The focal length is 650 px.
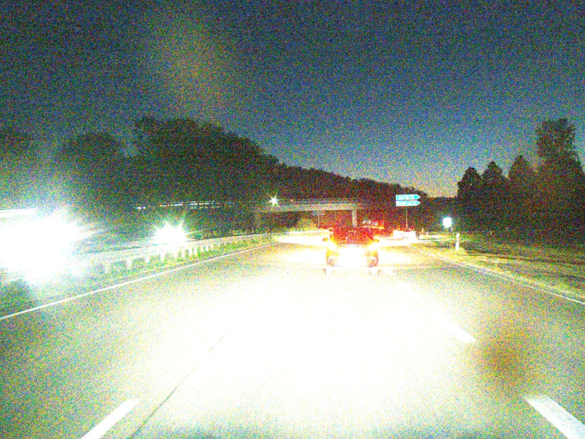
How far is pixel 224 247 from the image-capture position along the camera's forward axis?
38.1 m

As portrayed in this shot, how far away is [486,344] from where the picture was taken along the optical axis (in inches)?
333

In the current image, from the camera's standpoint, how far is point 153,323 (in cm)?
1026

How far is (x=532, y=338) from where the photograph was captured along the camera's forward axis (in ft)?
29.2

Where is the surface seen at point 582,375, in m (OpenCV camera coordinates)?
(3.06, 1.57, 6.68)

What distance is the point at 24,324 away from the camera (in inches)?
397

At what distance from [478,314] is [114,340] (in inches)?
248

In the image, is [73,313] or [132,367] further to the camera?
[73,313]

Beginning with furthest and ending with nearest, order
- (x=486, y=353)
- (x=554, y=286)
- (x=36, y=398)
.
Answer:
(x=554, y=286) > (x=486, y=353) > (x=36, y=398)

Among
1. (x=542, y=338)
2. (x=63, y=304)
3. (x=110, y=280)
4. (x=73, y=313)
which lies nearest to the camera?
(x=542, y=338)

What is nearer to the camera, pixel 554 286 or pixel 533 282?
pixel 554 286

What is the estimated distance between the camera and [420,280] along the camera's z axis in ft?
60.1

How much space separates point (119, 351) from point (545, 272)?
55.2 ft

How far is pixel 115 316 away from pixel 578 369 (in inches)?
285

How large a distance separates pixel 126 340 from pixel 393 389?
4113 millimetres

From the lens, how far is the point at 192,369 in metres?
7.08

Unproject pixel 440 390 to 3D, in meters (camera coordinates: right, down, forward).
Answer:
(1.41, 1.56, 6.11)

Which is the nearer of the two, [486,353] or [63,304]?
[486,353]

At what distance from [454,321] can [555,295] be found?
5237 millimetres

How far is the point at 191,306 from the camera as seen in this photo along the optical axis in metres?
12.3

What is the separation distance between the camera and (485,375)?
669 centimetres

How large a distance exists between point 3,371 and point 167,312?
4.58 m

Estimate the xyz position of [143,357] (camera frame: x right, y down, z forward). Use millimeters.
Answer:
(-1715, 1522, 7641)
